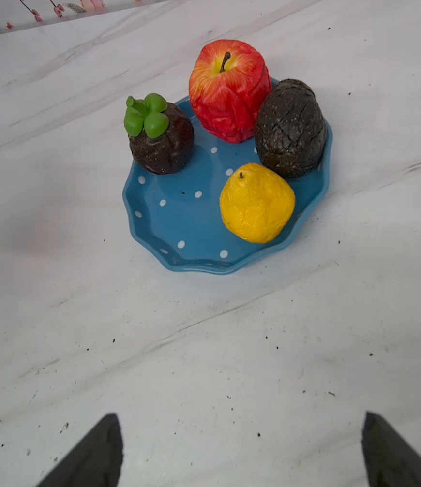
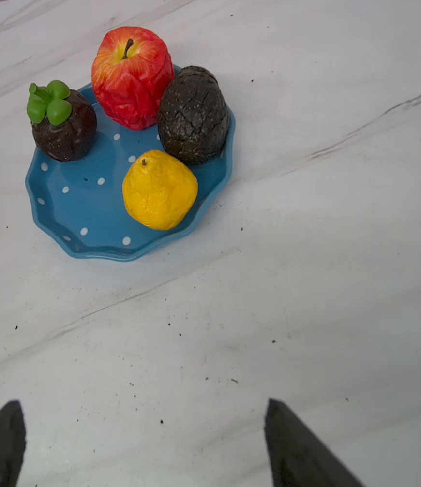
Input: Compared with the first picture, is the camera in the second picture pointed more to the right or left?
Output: right
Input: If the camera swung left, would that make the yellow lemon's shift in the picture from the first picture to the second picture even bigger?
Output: no
